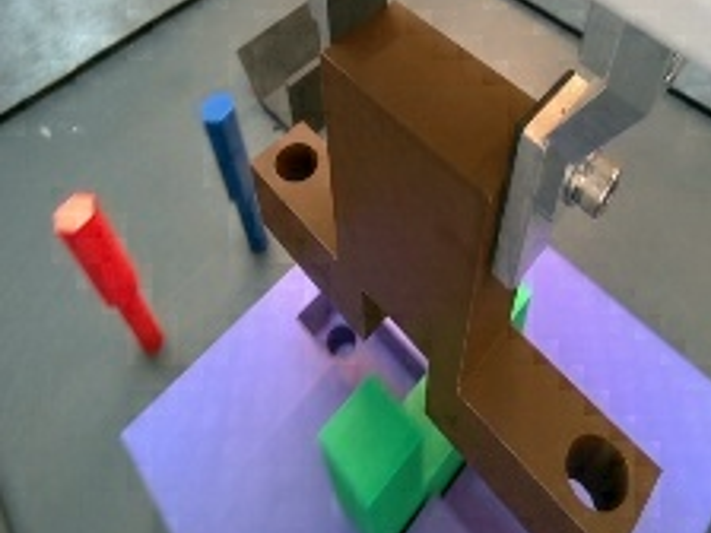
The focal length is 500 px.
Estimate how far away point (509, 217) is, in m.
0.128
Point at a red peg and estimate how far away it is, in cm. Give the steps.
Location: (80, 223)
Edge pixels: (68, 202), (152, 354)
Size in the image = √((152 - 68)² + (354 - 202)²) = 174 px
Physical size ≈ 10.0 cm
Distance from the camera = focal length · physical size / size in the image = 500 · 10.0 / 174 = 28.7 cm
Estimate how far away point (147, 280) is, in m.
0.372
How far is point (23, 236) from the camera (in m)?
0.399
